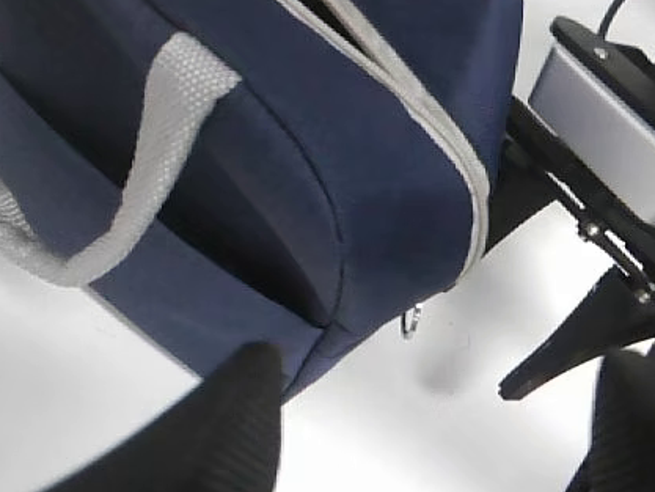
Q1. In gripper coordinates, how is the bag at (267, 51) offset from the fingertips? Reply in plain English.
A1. The three-part move needed to put the fingertips on the bag at (267, 51) is 4.5 cm to the left, 4.5 cm up and 9.9 cm forward.

